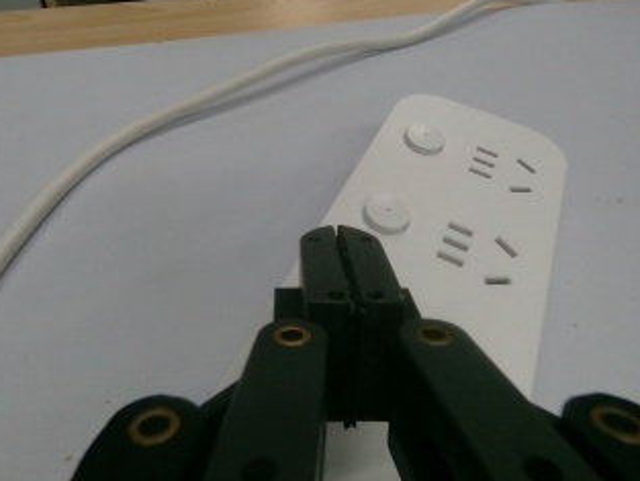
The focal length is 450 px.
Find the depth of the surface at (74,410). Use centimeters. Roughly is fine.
Approximately 12 centimeters.
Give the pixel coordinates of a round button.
(387,211)
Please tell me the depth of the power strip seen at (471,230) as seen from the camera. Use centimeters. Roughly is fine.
Around 14 centimeters.
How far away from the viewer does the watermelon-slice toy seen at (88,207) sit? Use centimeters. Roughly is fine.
There isn't a watermelon-slice toy in this view.
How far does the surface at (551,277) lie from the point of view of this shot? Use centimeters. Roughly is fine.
18 centimeters or so.
